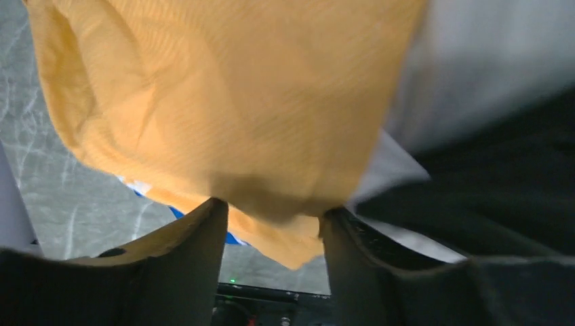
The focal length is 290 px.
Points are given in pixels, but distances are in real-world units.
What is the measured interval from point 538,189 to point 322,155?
0.230 feet

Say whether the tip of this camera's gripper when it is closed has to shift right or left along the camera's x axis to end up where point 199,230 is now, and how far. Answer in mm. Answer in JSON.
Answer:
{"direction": "left", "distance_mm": 24}

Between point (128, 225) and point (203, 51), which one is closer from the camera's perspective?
point (203, 51)

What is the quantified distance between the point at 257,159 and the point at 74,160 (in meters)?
0.307

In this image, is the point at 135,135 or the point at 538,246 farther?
the point at 135,135

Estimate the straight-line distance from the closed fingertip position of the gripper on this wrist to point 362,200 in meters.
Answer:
0.047

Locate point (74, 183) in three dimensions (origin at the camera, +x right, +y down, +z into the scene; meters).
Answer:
(-0.256, 0.023, 0.349)

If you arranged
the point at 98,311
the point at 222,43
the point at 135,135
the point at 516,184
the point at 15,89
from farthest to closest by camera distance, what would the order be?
1. the point at 15,89
2. the point at 135,135
3. the point at 222,43
4. the point at 516,184
5. the point at 98,311

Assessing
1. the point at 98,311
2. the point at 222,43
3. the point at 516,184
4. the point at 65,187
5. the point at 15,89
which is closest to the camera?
the point at 98,311

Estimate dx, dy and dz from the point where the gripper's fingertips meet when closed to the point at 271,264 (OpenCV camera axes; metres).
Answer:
(-0.014, 0.117, 0.246)

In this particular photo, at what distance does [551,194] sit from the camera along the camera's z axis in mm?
79

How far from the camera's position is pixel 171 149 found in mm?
141

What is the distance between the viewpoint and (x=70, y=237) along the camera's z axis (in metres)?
0.390

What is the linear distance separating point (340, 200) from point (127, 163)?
11.6 centimetres

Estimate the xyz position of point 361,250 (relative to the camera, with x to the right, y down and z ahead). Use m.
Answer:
(0.020, 0.023, 0.079)

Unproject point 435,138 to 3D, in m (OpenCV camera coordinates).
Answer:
(0.056, -0.010, 0.109)

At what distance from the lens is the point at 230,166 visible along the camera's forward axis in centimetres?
13.5

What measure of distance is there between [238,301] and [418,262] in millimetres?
402

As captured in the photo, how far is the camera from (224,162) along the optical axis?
13.5 centimetres

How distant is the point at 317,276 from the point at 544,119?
0.360m

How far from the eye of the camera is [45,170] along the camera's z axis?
1.120 feet

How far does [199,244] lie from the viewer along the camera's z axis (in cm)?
9.9

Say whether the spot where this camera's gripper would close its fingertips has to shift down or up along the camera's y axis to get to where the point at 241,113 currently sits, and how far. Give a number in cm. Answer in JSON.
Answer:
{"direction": "up", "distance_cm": 3.9}

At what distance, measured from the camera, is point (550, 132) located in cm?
8.2

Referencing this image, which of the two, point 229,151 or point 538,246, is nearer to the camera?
point 538,246

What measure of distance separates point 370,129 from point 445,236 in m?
0.050

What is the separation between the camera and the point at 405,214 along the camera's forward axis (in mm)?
112
